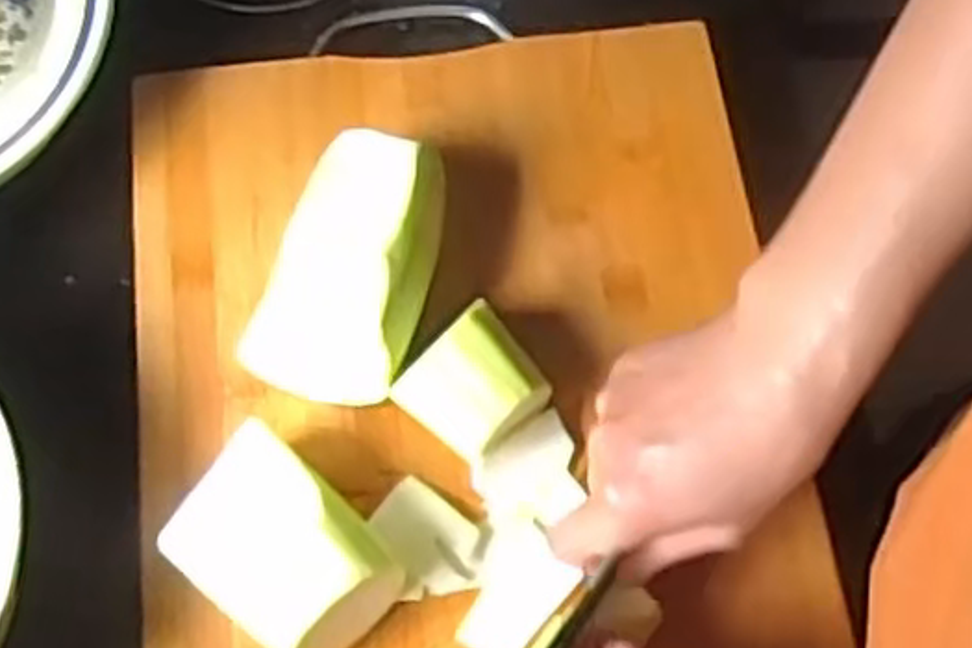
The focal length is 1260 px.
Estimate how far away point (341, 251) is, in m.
0.523
